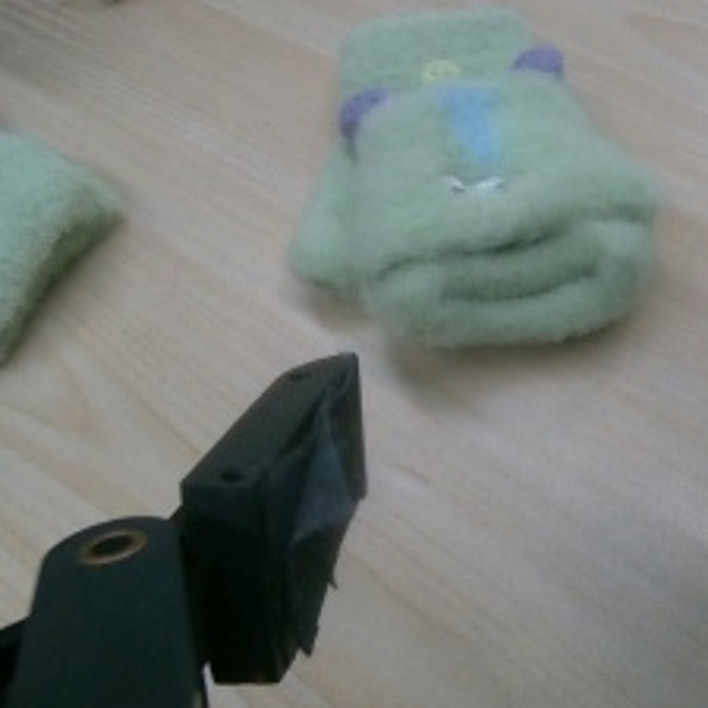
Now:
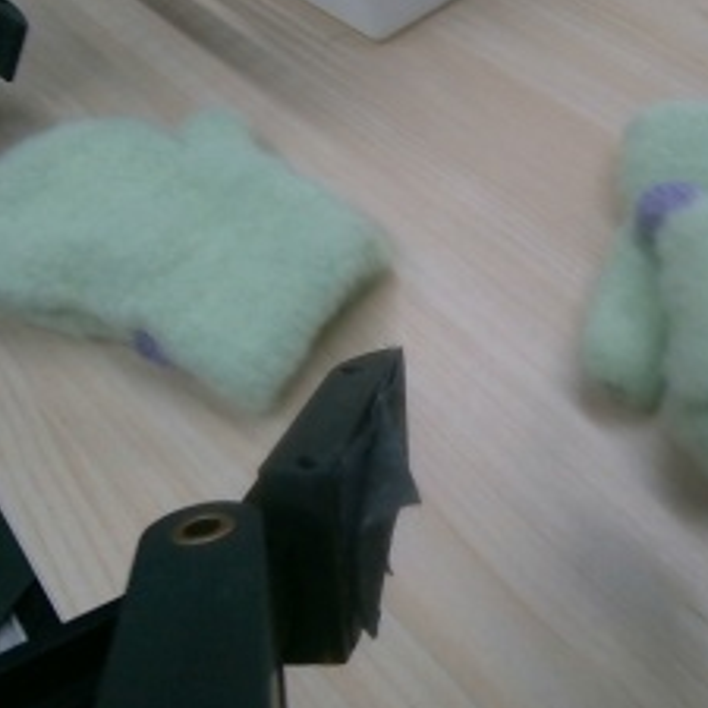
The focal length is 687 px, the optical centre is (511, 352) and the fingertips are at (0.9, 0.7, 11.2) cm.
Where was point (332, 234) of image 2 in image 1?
[36, 180]
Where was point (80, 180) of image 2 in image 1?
out of view
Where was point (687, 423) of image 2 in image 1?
[373, 297]
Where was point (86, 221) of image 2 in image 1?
out of view
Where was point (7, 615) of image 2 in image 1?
out of view
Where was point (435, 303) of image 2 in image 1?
[168, 241]
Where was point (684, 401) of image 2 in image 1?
[363, 275]
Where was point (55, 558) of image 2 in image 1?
out of view
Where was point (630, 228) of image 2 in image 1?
[341, 139]
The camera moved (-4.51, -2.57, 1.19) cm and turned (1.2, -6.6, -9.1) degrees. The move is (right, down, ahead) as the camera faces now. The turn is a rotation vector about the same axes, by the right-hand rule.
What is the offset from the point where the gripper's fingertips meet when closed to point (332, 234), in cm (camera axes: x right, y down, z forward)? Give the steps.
Same point in image 1: (36, 180)
Lens distortion: small
With the camera's turn undone = (36, 180) rotated by (-1.2, 6.6, 9.1) degrees = (176, 144)
Disparity in x = 176 − 332 = -156 px
Pixels from centre = 176 − 511 = -335 px
Depth = (focal length × move right − pixels from centre × move ahead) ÷ disparity = (687 × (-4.51) − (-335) × 1.19) ÷ (-156) = (-3098.37 − (-398.65)) ÷ (-156) = -2699.72 ÷ (-156) = 17.3 cm
Right of the camera = (x − centre x) × depth ÷ focal length = (332 − 511) × 17.3 ÷ 687 = -4.5 cm
Down from the camera = (y − centre y) × depth ÷ focal length = (234 − 352) × 17.3 ÷ 687 = -3.0 cm
Offset = (right, down, depth) − fingertips = (-4.5, -3.0, 17.3) − (0.9, 0.7, 11.2) = (-5.4, -3.7, 6.1) cm
If I closed now, would that point be between the fingertips? no
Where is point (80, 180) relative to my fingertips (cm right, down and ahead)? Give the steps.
Same point in image 1: out of view, so can't triangulate
Depth by eye ≈ 18.0 cm
Right of the camera = (x − centre x) × depth ÷ focal length = (80 − 511) × 18.0 ÷ 687 = -11.3 cm
Down from the camera = (y − centre y) × depth ÷ focal length = (180 − 352) × 18.0 ÷ 687 = -4.5 cm
Offset = (right, down, depth) − fingertips = (-11.3, -4.5, 18.0) − (0.9, 0.7, 11.2) = (-12.2, -5.2, 6.8) cm
If I closed now, would that point be between the fingertips? no
